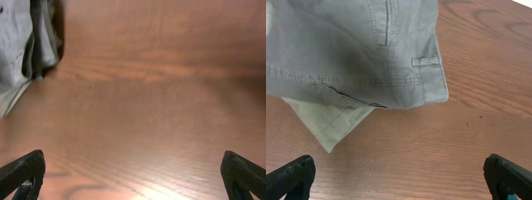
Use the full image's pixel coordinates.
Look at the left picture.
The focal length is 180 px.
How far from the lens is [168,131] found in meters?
0.26

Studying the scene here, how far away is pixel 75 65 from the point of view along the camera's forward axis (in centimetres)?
38.7

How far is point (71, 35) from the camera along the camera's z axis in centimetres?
41.7

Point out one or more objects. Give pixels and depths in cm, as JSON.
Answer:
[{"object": "grey-green trousers", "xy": [6, 50], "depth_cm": 39.7}]

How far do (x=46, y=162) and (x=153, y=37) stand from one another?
1.043 feet

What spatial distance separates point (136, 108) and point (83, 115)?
114mm

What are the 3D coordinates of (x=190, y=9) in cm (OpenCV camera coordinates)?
(9.2, -14.6, 28.7)

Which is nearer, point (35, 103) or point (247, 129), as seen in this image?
point (247, 129)

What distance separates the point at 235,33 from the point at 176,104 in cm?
12.5

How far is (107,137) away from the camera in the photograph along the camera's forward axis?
0.30 meters

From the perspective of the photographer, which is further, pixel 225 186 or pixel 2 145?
pixel 2 145

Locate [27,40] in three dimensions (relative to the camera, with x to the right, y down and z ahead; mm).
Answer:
(-225, -126, 379)

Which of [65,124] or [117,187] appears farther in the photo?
[65,124]

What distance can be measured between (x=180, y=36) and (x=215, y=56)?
6.7 centimetres

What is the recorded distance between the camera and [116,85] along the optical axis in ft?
1.06

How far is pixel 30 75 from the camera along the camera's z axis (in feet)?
1.21

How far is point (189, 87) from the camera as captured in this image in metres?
0.26

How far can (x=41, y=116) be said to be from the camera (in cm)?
40.2
